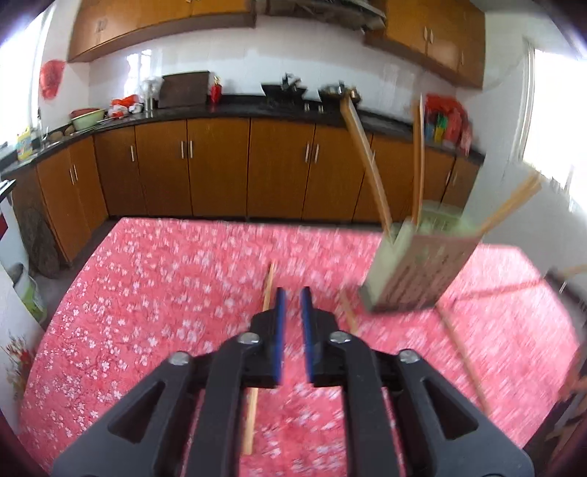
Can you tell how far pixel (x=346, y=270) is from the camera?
Approx. 35.6 centimeters.
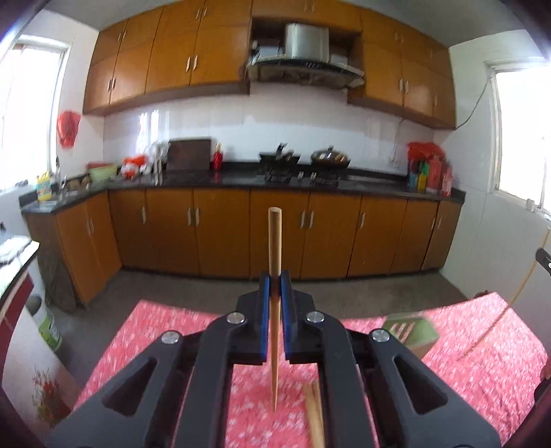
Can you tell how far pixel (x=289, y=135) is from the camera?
Approx. 174.8 centimeters.
